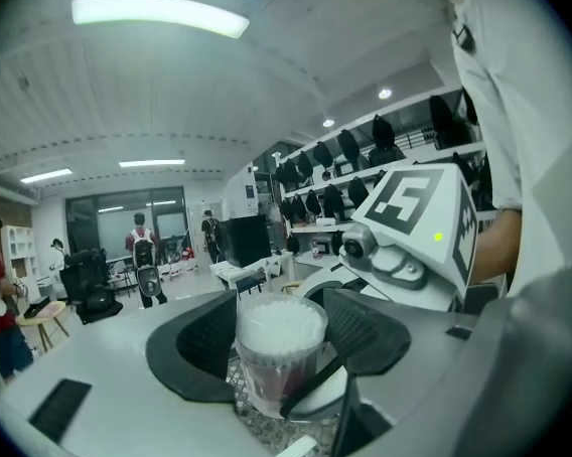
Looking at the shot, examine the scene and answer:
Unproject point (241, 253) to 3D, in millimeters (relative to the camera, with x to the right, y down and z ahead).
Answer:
(-426, 240, 1415)

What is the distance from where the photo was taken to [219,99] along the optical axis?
1.53 meters

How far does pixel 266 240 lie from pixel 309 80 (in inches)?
81.29

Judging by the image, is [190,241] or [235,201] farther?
[235,201]

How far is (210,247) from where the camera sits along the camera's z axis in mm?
3657

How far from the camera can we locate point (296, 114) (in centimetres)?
217.1

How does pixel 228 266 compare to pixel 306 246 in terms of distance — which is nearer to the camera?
pixel 228 266

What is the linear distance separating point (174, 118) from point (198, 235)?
2.90 metres

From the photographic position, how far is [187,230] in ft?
12.74

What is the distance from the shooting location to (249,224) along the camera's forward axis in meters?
1.48

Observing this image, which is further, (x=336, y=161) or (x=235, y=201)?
(x=235, y=201)

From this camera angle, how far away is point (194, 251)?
370.6 cm

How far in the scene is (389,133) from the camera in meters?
0.85

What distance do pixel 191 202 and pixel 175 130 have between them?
2.38 metres

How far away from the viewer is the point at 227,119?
6.594ft

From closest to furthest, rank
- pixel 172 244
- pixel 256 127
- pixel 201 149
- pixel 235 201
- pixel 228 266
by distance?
pixel 228 266, pixel 256 127, pixel 201 149, pixel 172 244, pixel 235 201

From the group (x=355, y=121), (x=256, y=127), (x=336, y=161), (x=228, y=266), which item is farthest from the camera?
(x=256, y=127)

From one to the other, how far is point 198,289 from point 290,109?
3.60 metres

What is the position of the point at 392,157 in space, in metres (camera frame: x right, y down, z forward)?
(0.926, -0.598, 1.093)

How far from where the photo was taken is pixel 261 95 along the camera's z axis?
1.63 meters

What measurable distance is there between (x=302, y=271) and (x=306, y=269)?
0.08 m

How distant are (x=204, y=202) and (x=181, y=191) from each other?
800mm

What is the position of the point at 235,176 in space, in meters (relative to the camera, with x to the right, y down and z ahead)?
(-1.709, -1.745, 4.779)
